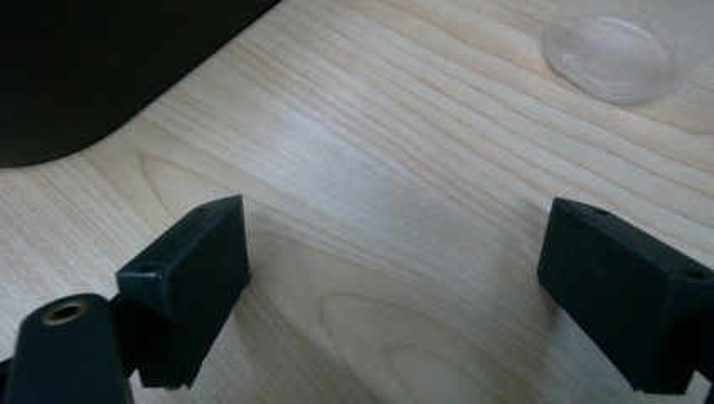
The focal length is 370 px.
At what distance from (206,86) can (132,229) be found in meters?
0.06

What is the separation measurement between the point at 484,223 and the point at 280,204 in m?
0.06

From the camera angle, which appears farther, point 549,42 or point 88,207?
point 549,42

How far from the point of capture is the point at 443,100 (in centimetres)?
12.9

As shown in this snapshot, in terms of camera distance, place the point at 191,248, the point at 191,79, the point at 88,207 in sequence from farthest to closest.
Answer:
the point at 191,79 > the point at 88,207 > the point at 191,248

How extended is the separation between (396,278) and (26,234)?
0.354 feet

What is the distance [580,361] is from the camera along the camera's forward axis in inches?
3.52

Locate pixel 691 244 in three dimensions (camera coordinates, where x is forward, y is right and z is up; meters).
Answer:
(0.103, 0.095, -0.012)

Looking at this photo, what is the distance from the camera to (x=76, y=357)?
47 mm

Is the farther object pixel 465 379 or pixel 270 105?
pixel 270 105

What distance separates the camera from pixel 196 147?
0.12m

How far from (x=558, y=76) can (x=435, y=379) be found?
0.12 metres

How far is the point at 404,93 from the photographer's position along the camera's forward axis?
13.0 cm

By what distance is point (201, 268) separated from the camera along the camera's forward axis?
0.07 metres

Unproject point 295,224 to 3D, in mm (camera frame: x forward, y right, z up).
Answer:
(107, -18, -7)

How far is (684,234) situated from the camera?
0.10m

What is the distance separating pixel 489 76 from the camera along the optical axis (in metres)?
0.13

